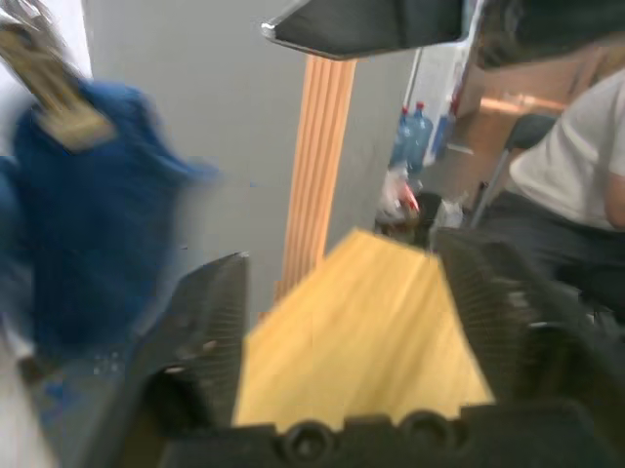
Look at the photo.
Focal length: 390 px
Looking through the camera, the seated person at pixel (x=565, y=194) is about 92.1 cm away.
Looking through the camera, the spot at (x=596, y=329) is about 6.6 cm away.
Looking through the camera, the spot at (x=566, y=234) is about 92.7 cm away.
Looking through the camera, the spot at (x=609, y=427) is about 6.4 cm away.
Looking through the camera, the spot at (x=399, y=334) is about 35.3 cm away.
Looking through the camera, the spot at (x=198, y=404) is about 7.2 cm away.
